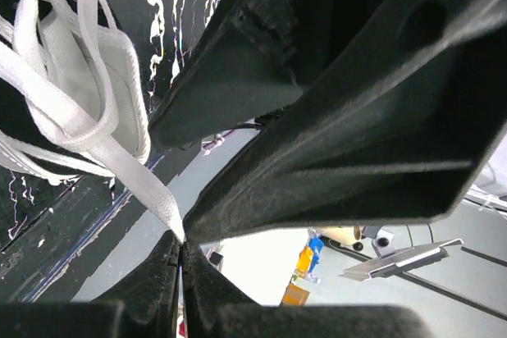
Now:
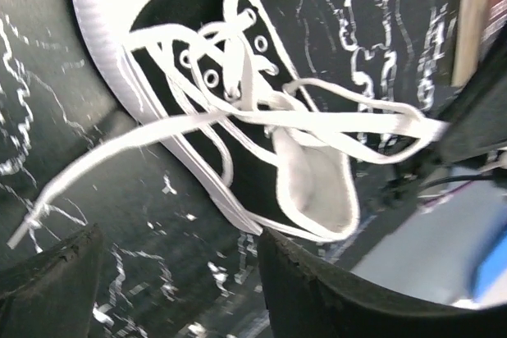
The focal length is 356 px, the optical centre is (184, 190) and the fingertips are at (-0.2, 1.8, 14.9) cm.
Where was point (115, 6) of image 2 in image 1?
out of view
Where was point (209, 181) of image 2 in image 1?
out of view
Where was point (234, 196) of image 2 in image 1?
out of view
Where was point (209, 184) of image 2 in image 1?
out of view
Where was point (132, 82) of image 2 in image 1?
out of view
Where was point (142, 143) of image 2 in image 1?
out of view
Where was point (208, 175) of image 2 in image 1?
out of view
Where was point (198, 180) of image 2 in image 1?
out of view
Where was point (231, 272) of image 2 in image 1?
[0, 227]
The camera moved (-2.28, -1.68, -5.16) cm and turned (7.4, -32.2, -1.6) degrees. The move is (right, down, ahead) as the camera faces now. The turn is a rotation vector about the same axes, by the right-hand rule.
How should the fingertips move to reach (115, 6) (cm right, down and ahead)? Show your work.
Same point in image 1: out of view, so can't triangulate
Depth ≈ 16.5 cm
Right of the camera = (x − centre x) × depth ÷ focal length = (115 − 184) × 16.5 ÷ 356 = -3.2 cm
Down from the camera = (y − centre y) × depth ÷ focal length = (6 − 190) × 16.5 ÷ 356 = -8.5 cm
From the fingertips = (right, down, depth) − fingertips = (-3.2, -8.5, 16.5) − (-0.2, 1.8, 14.9) = (-3.0, -10.3, 1.6) cm
If I closed now, would that point be between the fingertips? no
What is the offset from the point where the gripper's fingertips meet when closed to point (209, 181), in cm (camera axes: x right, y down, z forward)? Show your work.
Same point in image 1: out of view, so can't triangulate
Depth ≈ 23.8 cm
Right of the camera = (x − centre x) × depth ÷ focal length = (209 − 184) × 23.8 ÷ 356 = 1.7 cm
Down from the camera = (y − centre y) × depth ÷ focal length = (181 − 190) × 23.8 ÷ 356 = -0.6 cm
From the fingertips = (right, down, depth) − fingertips = (1.7, -0.6, 23.8) − (-0.2, 1.8, 14.9) = (1.9, -2.4, 8.9) cm
If I closed now, would that point be between the fingertips? no
